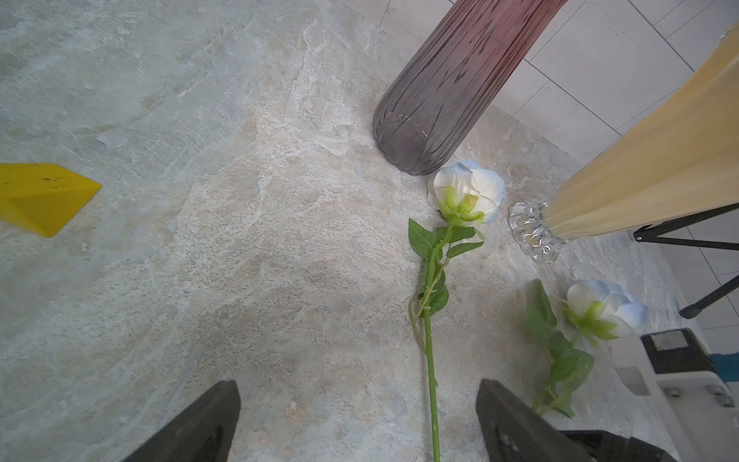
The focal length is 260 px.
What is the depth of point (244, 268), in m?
0.188
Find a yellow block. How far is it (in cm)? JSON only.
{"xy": [60, 196], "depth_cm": 14.4}
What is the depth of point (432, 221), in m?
0.292
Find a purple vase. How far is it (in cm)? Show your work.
Pixel: (437, 98)
Opposite edges: (425, 41), (495, 94)
Apparent span = sqrt((495 - 425)^2 + (94 - 41)^2) = 88 px
Actual span ≈ 7.9 cm
Distance = focal length * actual span / apparent span = 260 * 7.9 / 88 = 23.3 cm
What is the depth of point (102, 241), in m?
0.159
